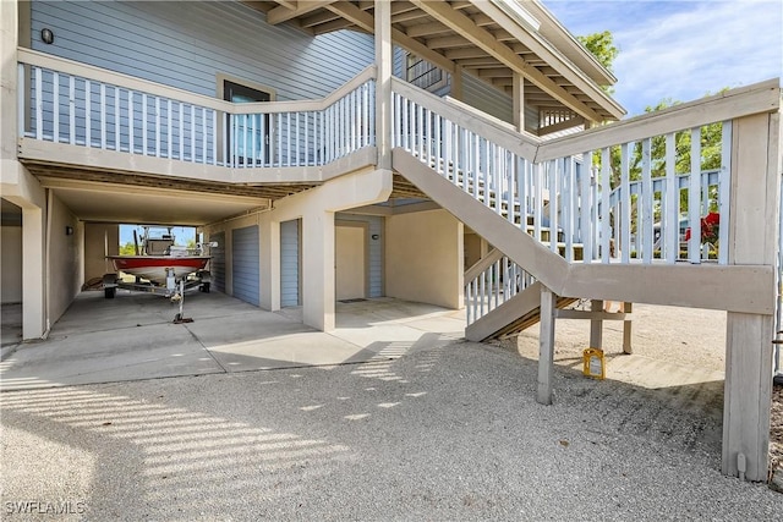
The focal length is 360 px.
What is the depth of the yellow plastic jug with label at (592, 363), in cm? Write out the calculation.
Opposite edges: (594, 348), (594, 378)
Physical span ≈ 34.3 cm
Apparent span = 378 - 348 = 30 px
Depth = focal length × physical span / apparent span = 360 × 34.3 / 30 = 411.6 cm
